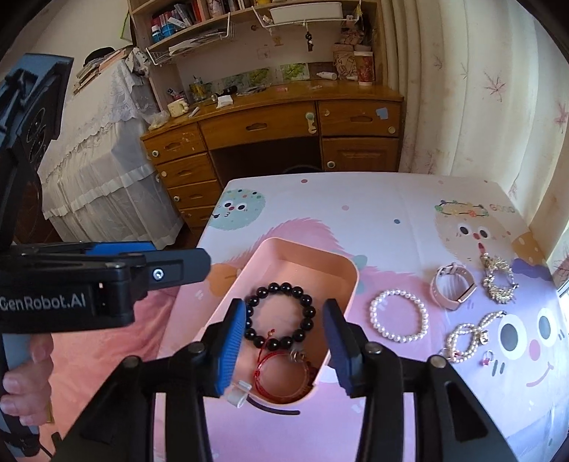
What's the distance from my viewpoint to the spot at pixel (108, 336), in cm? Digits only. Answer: 39.0
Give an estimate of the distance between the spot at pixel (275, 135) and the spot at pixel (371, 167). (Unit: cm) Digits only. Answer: 43.2
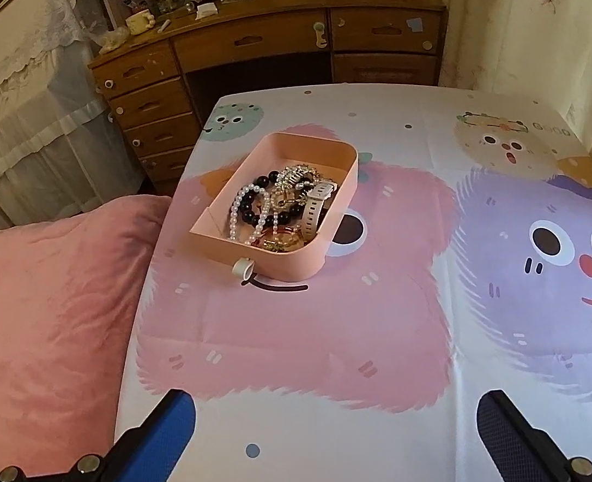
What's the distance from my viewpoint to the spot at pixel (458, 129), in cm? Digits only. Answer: 45.9
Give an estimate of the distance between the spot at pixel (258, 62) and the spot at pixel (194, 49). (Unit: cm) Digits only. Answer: 21.5
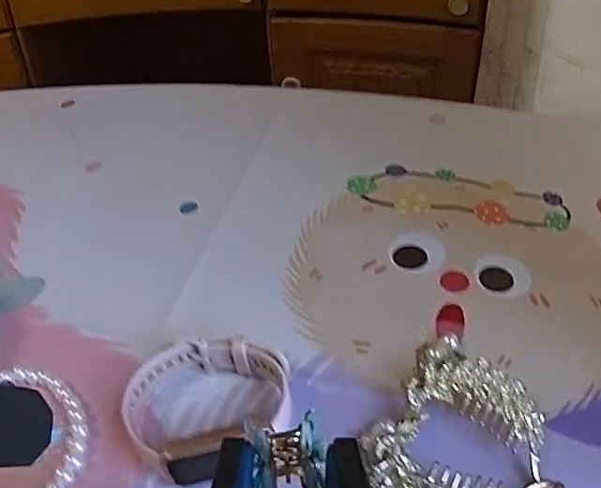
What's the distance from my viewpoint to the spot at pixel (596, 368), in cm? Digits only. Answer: 23.2
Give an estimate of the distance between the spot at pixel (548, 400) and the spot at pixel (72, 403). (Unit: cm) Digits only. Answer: 20.6
